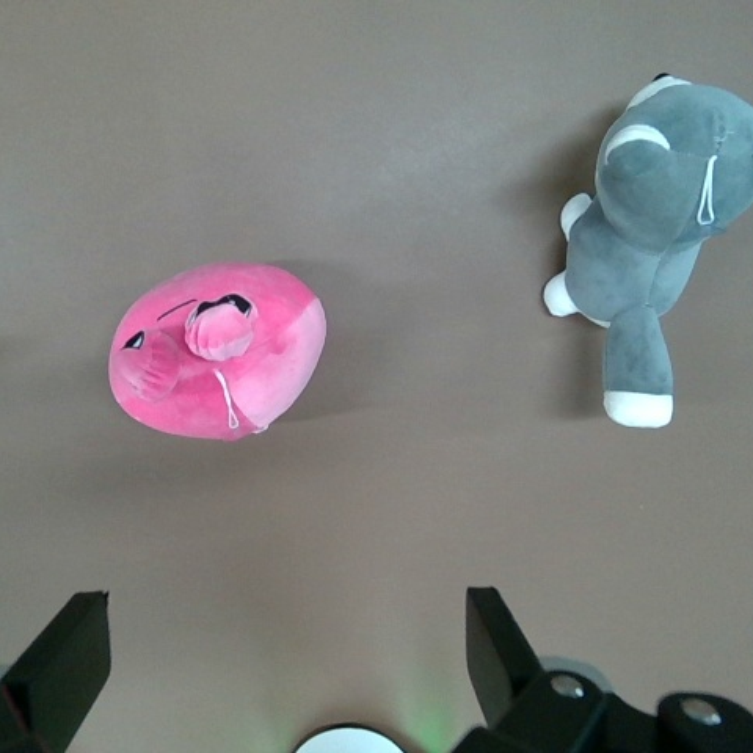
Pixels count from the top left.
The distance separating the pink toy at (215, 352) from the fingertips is 26.7 centimeters.
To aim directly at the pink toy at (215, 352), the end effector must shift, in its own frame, up.
